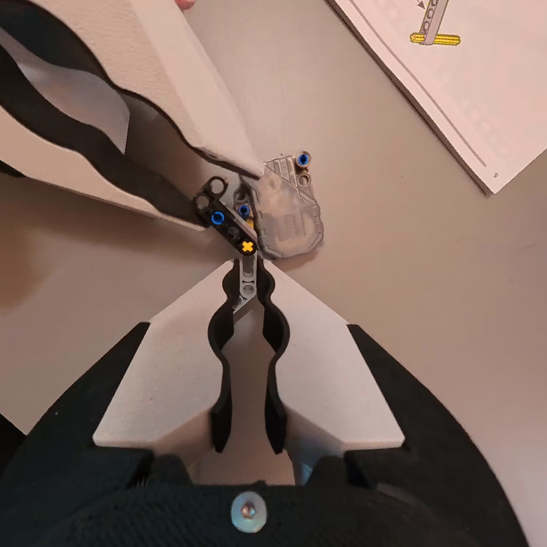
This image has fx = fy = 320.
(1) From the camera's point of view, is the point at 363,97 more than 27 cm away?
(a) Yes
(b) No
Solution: b
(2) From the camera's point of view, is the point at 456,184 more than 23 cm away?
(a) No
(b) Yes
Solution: a
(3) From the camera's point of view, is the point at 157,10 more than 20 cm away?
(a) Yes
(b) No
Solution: b
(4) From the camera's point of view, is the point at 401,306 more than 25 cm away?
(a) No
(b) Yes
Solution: a
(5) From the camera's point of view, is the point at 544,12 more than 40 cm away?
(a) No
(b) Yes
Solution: a
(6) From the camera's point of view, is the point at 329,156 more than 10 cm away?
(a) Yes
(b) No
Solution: a
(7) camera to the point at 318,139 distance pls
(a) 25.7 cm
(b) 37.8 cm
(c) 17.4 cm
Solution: c
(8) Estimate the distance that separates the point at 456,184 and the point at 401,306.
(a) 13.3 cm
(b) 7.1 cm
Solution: b
